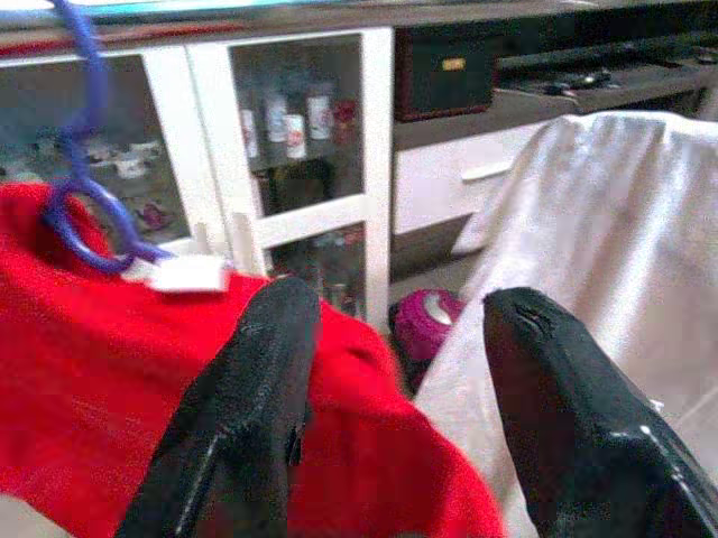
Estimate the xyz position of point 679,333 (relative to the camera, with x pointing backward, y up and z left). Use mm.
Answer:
(-304, -42, -213)

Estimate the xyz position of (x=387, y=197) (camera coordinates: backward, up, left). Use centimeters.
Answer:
(-93.9, 14.9, -5.4)

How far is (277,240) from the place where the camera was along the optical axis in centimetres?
86.2

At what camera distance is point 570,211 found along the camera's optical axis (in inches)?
14.02

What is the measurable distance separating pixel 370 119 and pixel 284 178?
194 mm

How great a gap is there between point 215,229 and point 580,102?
900 millimetres

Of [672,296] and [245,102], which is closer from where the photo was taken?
[672,296]

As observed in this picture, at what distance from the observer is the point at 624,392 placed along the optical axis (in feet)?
0.212

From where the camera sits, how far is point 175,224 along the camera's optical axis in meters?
0.794

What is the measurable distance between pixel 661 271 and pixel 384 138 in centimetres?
63.8

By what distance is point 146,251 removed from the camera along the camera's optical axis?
0.153 metres

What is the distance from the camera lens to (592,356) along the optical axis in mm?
71

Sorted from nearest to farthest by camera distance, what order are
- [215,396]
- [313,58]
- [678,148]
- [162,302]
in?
[215,396], [162,302], [678,148], [313,58]

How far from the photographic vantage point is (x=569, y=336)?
75 mm

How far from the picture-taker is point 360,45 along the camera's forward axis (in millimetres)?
765

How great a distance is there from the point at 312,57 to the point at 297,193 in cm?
24.2

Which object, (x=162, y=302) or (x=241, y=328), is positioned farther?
(x=162, y=302)

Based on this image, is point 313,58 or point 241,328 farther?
point 313,58

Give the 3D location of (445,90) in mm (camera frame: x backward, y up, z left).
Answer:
(-938, 372, -174)

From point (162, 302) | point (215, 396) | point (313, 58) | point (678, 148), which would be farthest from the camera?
point (313, 58)

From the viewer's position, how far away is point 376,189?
3.008 ft

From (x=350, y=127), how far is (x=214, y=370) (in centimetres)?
84.1

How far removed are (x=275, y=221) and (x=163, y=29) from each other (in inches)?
28.15
